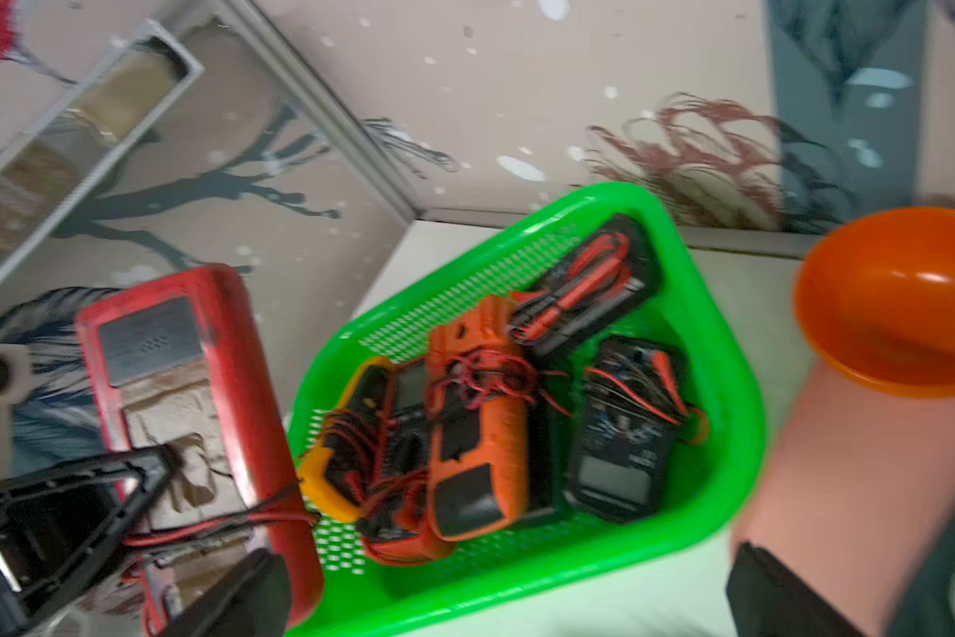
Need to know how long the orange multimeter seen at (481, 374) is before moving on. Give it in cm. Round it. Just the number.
16

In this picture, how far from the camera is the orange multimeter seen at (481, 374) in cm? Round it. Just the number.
35

